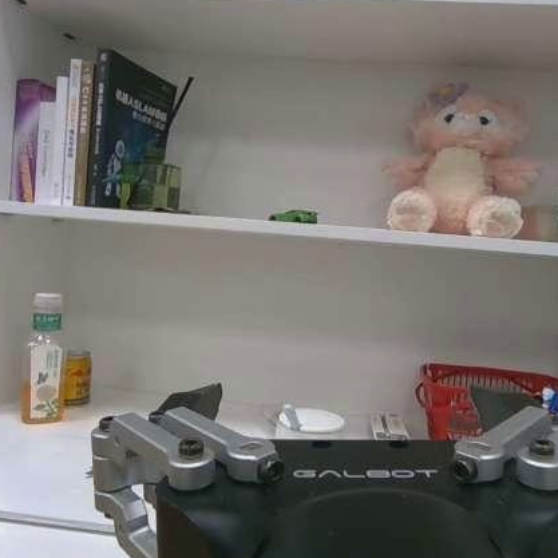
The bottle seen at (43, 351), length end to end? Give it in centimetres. 20.2 centimetres
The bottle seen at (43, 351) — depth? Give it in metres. 0.811 metres
